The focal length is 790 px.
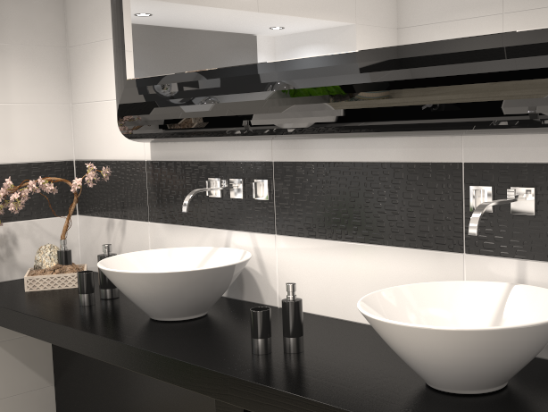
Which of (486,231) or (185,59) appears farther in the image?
(185,59)

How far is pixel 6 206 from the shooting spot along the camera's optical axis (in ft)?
12.7

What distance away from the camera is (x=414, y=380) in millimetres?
2073

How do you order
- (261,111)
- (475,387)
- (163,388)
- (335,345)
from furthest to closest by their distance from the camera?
1. (163,388)
2. (261,111)
3. (335,345)
4. (475,387)

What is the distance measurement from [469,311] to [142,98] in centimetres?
159

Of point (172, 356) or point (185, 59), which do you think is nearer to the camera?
point (172, 356)

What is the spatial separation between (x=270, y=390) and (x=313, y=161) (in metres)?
1.00

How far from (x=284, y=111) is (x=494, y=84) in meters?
0.81

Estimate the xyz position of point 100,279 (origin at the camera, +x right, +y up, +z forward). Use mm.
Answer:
(-714, -303, 3341)

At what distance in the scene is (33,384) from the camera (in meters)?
4.00

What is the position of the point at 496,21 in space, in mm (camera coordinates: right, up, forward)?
(553, 459, 1929)

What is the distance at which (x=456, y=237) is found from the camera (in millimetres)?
2389

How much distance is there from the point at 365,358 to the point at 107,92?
6.84 ft

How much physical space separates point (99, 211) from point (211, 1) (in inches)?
61.0

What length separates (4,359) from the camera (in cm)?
390

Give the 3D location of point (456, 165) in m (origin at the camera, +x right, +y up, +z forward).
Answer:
(0.55, 0.12, 2.37)

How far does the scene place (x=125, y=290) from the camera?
9.27 feet

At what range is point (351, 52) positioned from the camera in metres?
2.30

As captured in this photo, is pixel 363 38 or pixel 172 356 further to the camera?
pixel 172 356

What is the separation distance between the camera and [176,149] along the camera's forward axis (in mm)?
3440

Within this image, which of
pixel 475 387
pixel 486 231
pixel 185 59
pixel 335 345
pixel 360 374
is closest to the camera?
pixel 475 387

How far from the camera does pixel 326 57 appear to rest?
2.38 metres

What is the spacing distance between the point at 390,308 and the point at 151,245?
172 centimetres
